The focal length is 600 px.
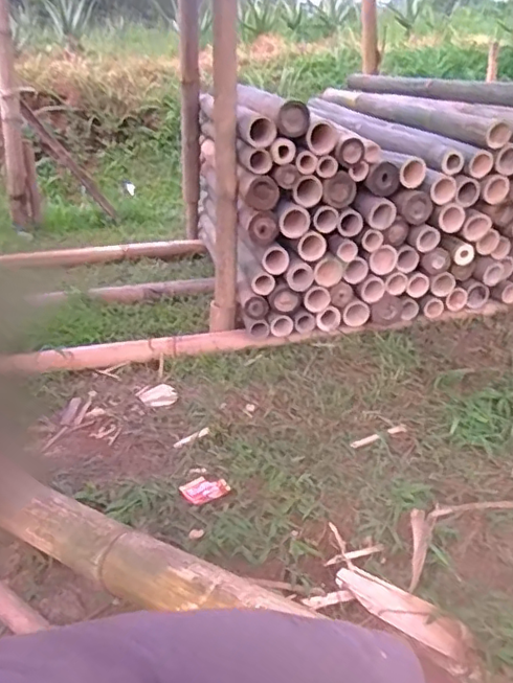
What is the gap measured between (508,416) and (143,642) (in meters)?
1.229

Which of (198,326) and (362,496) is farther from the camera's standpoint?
(198,326)

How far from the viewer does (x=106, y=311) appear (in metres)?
2.100

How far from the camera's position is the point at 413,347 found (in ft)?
5.769

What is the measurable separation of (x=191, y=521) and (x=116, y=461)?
0.268 metres

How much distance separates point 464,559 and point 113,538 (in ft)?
1.994

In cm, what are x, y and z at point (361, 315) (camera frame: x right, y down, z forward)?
(31.9, -7.8, 182.3)

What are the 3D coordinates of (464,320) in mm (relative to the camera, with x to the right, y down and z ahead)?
(664, -66, 1912)

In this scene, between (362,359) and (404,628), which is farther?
(362,359)

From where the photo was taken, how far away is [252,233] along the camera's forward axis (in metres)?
1.669

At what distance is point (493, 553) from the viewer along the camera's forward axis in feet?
3.470

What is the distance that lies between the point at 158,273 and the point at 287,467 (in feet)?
5.501

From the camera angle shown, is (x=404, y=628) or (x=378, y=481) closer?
(x=404, y=628)

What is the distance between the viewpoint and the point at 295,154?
1.588 meters

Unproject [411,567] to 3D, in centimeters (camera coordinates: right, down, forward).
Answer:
(26.7, 38.7, 100.8)

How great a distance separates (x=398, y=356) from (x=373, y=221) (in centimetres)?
38.7

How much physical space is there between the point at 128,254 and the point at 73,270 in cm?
25.4

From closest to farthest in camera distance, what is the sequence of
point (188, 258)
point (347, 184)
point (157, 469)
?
point (157, 469), point (347, 184), point (188, 258)

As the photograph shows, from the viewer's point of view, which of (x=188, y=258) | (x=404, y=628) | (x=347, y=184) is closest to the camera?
(x=404, y=628)

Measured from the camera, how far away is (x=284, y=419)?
4.711 ft

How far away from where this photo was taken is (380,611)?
3.133 ft

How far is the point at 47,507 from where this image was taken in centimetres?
100.8

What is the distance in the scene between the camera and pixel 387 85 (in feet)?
8.742
